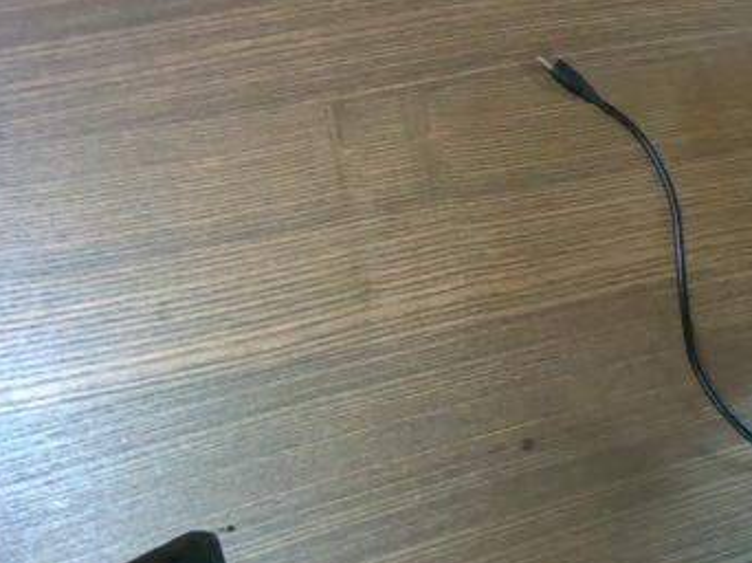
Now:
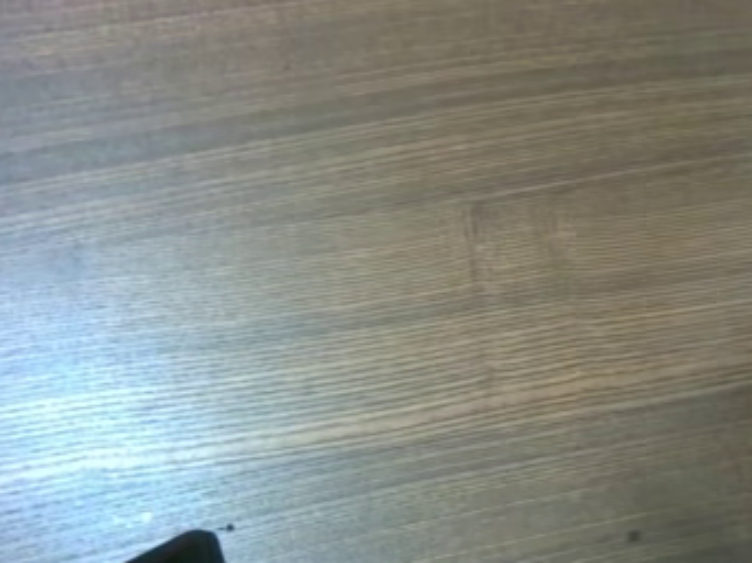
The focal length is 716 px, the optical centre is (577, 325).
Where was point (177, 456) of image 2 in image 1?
[12, 396]
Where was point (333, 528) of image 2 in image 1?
[204, 460]
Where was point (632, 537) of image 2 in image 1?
[526, 445]
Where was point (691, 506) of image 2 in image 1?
[585, 410]
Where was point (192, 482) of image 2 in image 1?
[34, 423]
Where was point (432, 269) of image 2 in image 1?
[293, 177]
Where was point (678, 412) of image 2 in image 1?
[567, 316]
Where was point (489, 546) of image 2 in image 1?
[377, 465]
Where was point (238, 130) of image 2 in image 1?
[49, 24]
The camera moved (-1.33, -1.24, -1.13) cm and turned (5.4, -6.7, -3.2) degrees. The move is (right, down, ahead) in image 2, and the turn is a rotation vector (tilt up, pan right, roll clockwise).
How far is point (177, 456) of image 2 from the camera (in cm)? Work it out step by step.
Match in image 1: (12, 396)
Lens distortion: too large to triangulate
Depth ≈ 28.5 cm
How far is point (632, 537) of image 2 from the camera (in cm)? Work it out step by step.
Match in image 1: (526, 445)
Lens distortion: small
Without the rotation = (526, 445) rotated by (-5.4, 6.7, 3.2) degrees = (601, 515)
Parallax in x = 601 − 632 = -31 px
Pixels from centre = 601 − 577 = 24 px
Depth = (focal length × move right − pixels from centre × move ahead) ÷ parallax = (716 × (-1.33) − 24 × (-1.13)) ÷ (-31) = (-952.28 − (-27.12)) ÷ (-31) = -925.16 ÷ (-31) = 29.8 cm
